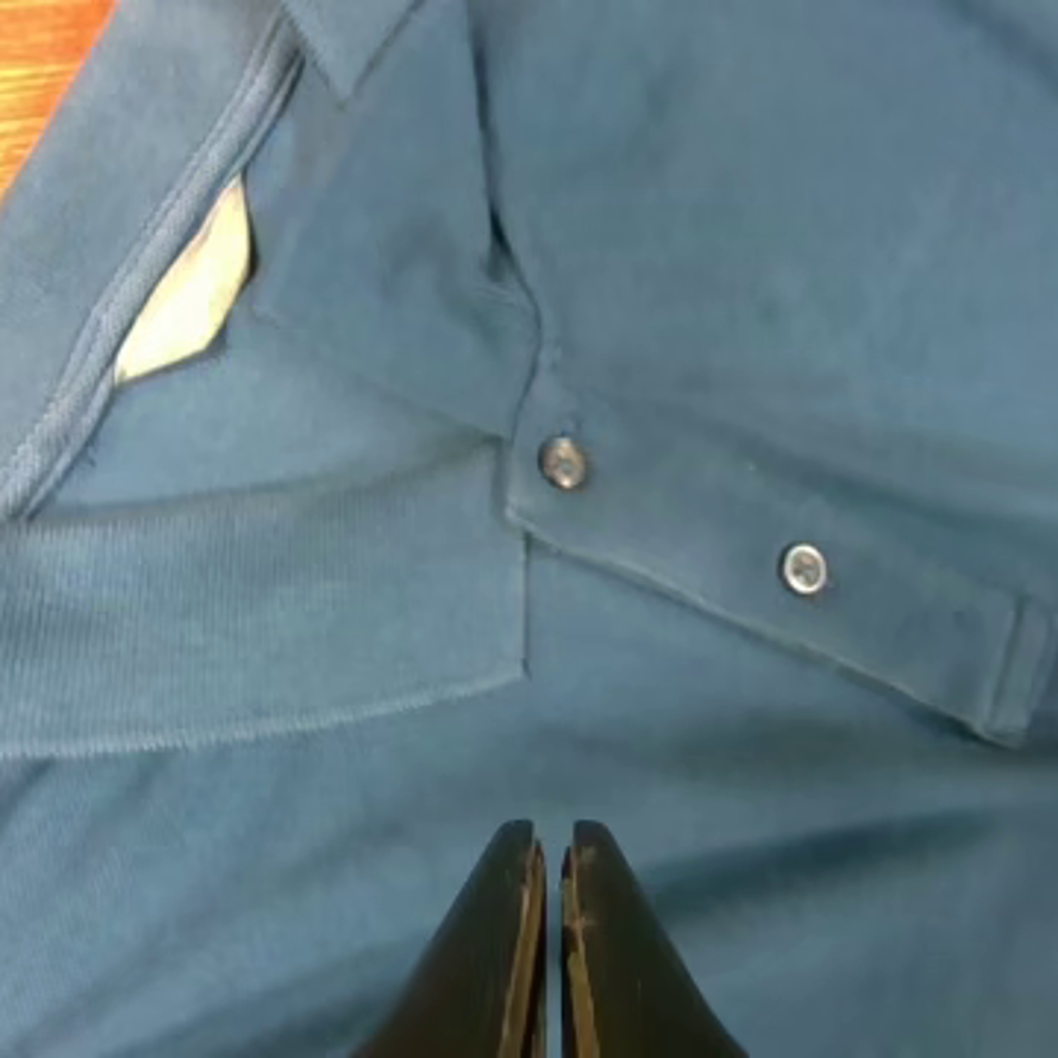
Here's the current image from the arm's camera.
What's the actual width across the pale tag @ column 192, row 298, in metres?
0.015 metres
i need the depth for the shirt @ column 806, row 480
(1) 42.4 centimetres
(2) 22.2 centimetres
(2)
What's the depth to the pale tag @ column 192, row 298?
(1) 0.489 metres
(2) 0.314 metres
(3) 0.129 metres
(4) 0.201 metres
(4)
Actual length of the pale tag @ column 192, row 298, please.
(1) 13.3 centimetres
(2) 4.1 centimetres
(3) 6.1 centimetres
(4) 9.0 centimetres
(2)
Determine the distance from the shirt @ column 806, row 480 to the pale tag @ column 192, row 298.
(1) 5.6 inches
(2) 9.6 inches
(1)
